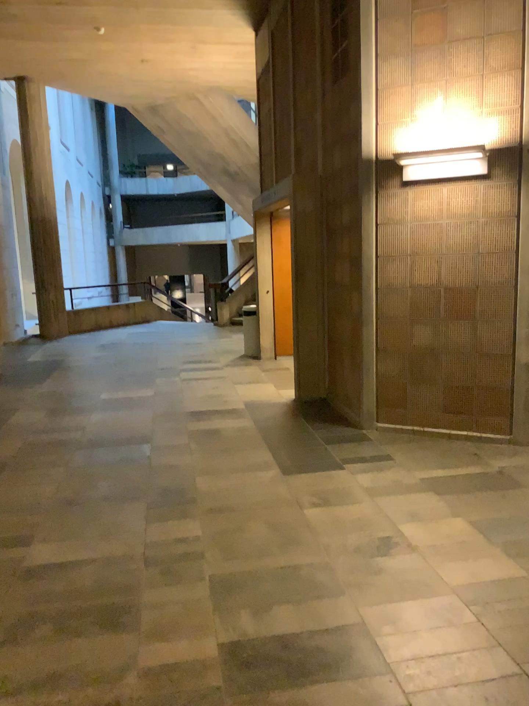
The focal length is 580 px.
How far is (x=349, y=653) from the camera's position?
2182mm

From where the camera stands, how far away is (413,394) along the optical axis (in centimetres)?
477

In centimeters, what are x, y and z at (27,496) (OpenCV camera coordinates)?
(-149, 96, 370)

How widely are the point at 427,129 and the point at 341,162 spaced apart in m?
0.81

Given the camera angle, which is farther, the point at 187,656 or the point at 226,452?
the point at 226,452

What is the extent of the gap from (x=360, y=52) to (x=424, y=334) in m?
2.20

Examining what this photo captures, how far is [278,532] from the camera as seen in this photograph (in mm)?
3135

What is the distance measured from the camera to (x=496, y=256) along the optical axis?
4328 millimetres

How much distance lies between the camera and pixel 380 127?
14.8ft

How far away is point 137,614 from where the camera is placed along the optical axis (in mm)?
2449

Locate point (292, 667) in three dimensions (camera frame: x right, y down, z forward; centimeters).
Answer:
(10, 116, 211)

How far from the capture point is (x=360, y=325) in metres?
4.85

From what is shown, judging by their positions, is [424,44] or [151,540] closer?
[151,540]

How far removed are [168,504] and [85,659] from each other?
135cm

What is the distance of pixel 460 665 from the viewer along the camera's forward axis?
2107 millimetres

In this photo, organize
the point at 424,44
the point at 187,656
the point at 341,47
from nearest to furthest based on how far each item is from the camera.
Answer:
the point at 187,656 → the point at 424,44 → the point at 341,47

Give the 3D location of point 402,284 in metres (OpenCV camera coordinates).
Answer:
(1.11, -0.49, 4.67)

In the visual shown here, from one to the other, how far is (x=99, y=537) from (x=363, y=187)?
10.5 ft

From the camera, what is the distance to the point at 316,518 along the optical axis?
3287 mm

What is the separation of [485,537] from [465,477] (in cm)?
84

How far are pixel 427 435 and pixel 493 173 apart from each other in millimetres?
2029

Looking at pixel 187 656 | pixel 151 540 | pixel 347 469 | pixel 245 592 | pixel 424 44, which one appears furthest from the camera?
pixel 424 44

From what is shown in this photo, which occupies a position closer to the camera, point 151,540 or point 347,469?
point 151,540
